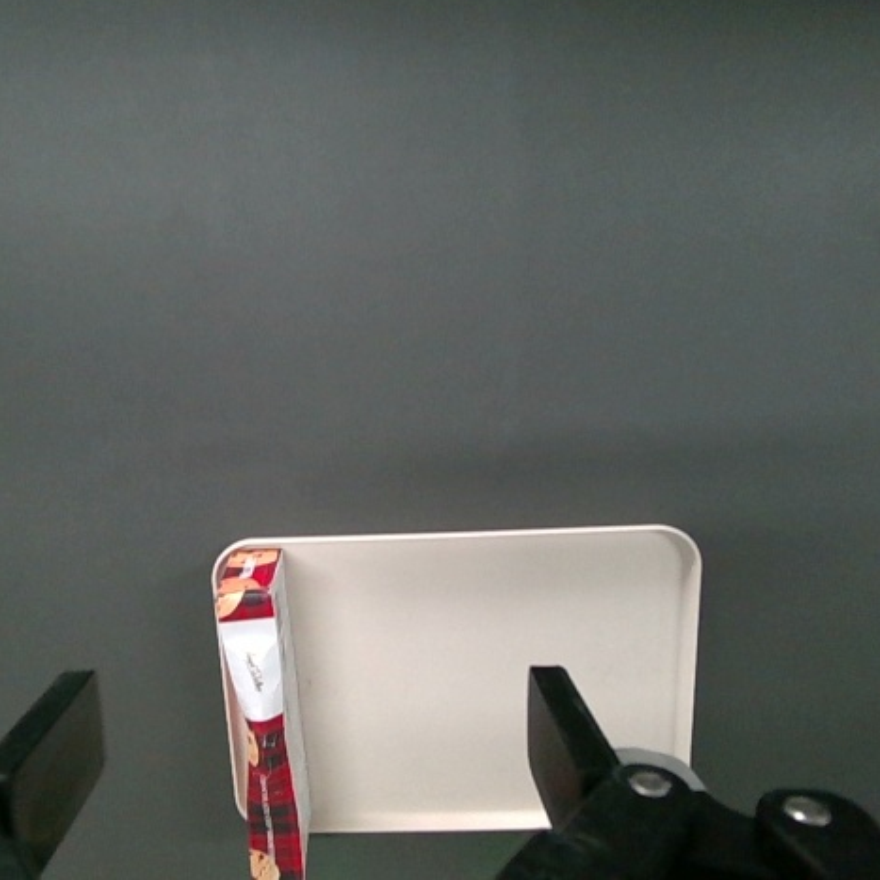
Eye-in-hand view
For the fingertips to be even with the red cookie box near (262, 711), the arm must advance 12.7 inches.
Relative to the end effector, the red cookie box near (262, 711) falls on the left.
